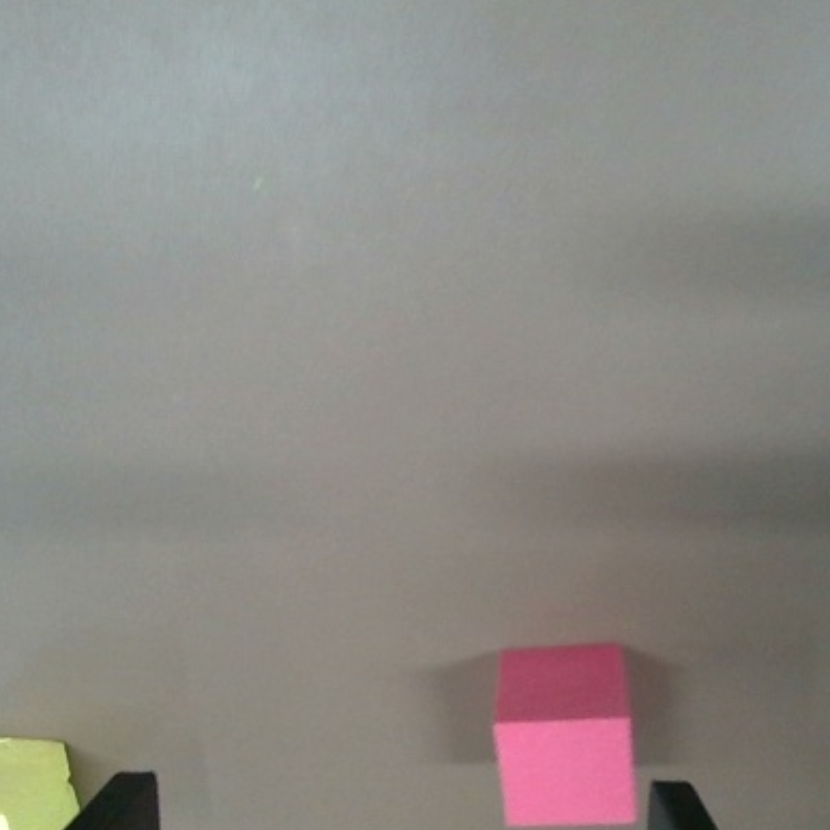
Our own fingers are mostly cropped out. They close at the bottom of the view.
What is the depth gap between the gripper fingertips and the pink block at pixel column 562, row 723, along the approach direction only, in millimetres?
approx. 197 millimetres
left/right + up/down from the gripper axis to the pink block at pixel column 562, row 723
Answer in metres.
right by 0.056 metres, down by 0.049 metres
